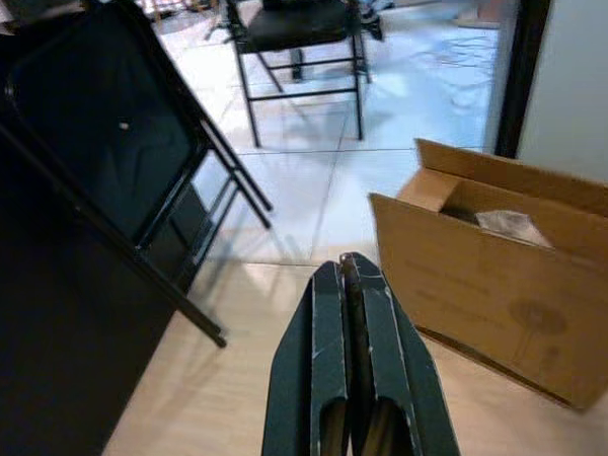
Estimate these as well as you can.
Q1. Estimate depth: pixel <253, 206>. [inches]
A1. 46.5

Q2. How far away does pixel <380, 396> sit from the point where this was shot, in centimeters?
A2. 6.3

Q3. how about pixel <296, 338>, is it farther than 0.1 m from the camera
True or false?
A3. false

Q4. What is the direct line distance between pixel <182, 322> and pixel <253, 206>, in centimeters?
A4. 36.6

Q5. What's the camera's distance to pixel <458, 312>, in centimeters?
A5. 74.3

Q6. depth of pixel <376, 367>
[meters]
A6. 0.067

